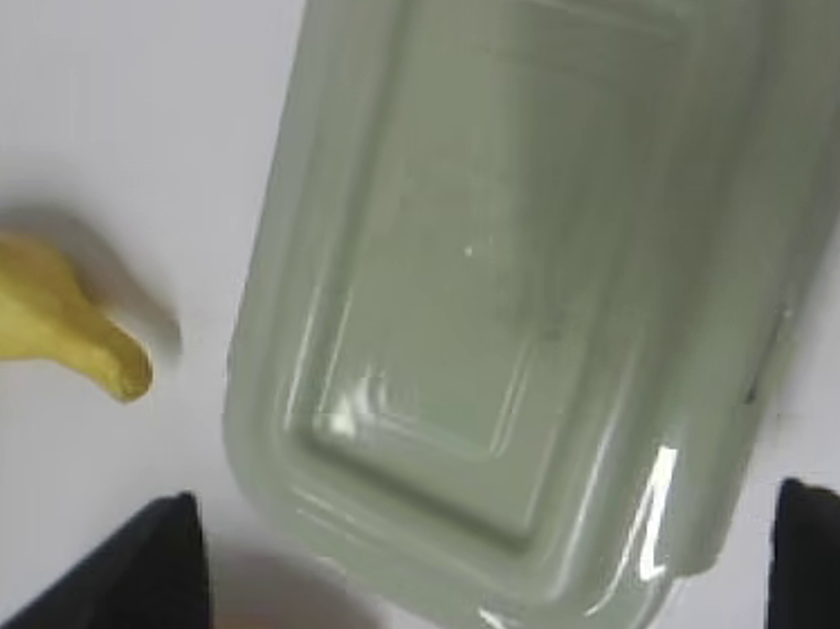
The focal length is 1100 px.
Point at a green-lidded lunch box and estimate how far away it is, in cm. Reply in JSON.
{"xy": [576, 129], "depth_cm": 18.2}
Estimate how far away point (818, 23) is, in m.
0.164
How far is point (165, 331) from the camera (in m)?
0.302
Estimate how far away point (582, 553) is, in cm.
19.1
